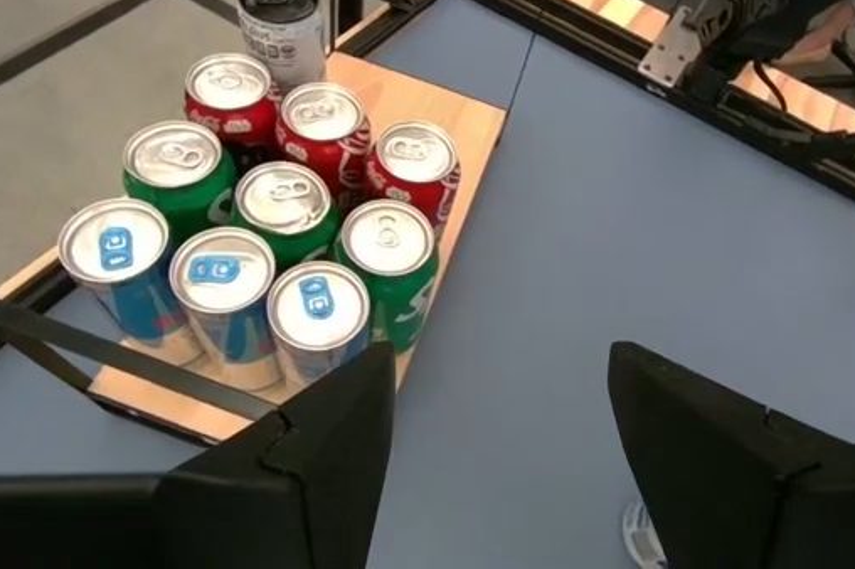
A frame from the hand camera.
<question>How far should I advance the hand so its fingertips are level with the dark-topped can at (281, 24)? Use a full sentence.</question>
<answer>Measured along the approach axis, the fingertips are short of the dark-topped can at (281, 24) by 0.298 metres.</answer>
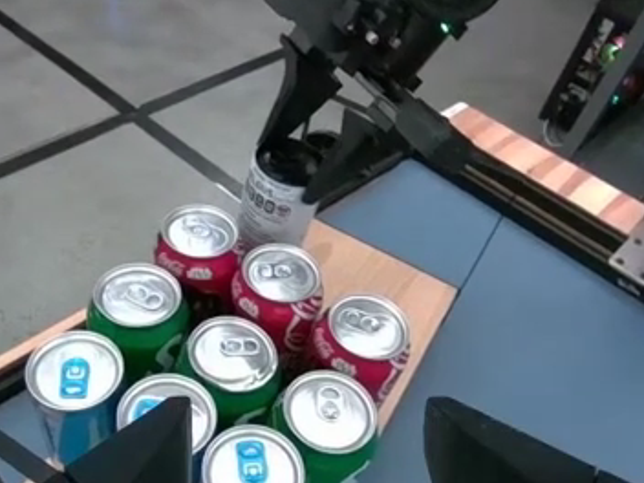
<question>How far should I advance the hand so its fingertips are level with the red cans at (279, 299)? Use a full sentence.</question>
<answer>Measured along the approach axis, the fingertips are short of the red cans at (279, 299) by 0.275 metres.</answer>
